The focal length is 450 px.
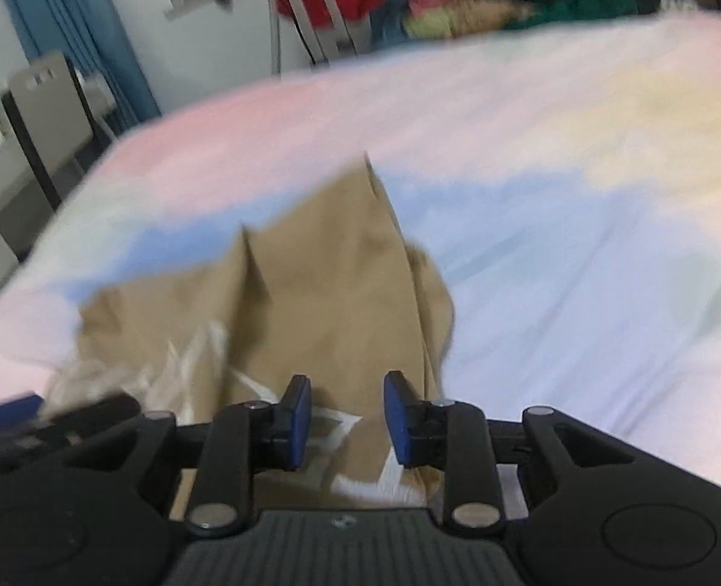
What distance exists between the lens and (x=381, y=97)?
0.476 metres

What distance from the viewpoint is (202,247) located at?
35.9 cm

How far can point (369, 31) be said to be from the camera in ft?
4.236

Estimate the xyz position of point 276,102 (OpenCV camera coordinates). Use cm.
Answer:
(-11.2, -25.7, 56.0)

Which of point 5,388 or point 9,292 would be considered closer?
point 5,388

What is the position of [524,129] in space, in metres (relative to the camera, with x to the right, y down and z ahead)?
(0.140, -0.137, 0.347)

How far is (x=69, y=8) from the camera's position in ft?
4.273

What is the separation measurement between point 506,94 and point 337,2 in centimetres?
97.2

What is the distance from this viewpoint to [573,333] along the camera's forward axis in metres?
0.209

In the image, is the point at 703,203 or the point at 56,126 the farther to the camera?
the point at 56,126

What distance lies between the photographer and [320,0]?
43.67 inches

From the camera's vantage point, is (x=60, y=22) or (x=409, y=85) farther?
(x=60, y=22)

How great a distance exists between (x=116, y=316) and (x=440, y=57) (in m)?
0.487

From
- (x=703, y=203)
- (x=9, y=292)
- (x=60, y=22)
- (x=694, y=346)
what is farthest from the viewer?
(x=60, y=22)

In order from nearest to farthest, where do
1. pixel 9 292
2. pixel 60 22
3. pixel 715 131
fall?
pixel 715 131, pixel 9 292, pixel 60 22

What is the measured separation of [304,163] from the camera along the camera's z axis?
416 mm

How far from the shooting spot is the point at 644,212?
9.59 inches

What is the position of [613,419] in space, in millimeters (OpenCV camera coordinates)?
(113, 57, 172)

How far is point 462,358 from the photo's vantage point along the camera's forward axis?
8.61 inches

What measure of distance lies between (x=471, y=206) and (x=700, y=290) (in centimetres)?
16.1

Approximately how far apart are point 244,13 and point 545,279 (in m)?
1.700

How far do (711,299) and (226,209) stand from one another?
0.385m

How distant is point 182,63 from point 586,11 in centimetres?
153.1
